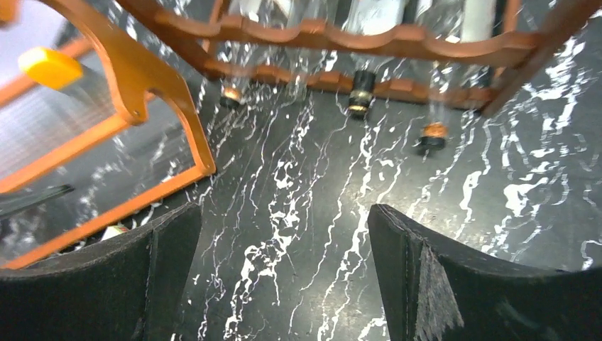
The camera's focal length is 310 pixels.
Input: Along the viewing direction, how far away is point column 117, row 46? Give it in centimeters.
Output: 36.8 cm
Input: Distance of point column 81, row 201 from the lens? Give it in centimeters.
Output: 53.6 cm
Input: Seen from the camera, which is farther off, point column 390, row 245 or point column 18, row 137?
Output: point column 18, row 137
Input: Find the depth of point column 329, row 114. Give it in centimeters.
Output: 45.6 cm
